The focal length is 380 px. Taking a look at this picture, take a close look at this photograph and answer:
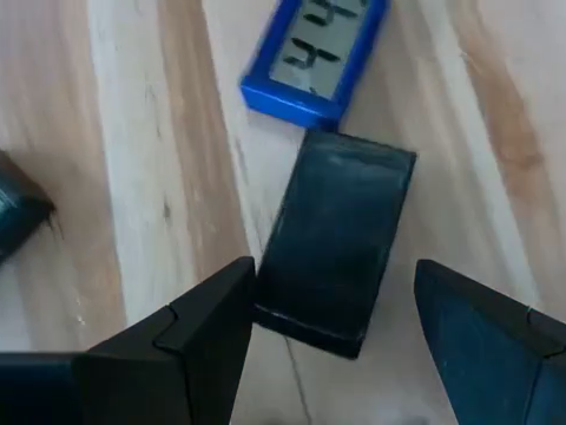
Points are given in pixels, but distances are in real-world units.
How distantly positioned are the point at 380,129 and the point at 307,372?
0.277 feet

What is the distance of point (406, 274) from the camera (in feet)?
0.402

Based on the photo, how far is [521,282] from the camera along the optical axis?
0.119m

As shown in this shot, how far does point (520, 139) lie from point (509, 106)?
0.041 feet

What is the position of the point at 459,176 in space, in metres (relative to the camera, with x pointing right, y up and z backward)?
(0.060, 0.012, -0.127)

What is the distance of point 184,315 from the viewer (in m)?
0.072

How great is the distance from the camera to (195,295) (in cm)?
8.1

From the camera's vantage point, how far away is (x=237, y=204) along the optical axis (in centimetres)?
13.1

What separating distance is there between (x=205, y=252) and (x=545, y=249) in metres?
0.112

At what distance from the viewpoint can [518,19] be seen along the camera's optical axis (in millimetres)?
134

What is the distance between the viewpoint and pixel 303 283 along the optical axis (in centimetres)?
10.5

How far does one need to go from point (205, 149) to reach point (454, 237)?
0.294ft

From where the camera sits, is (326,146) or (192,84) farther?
(192,84)

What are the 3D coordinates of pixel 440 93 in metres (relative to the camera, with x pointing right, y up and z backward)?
(0.055, 0.042, -0.132)

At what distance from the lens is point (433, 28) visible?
0.136 m

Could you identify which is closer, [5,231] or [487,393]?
[487,393]
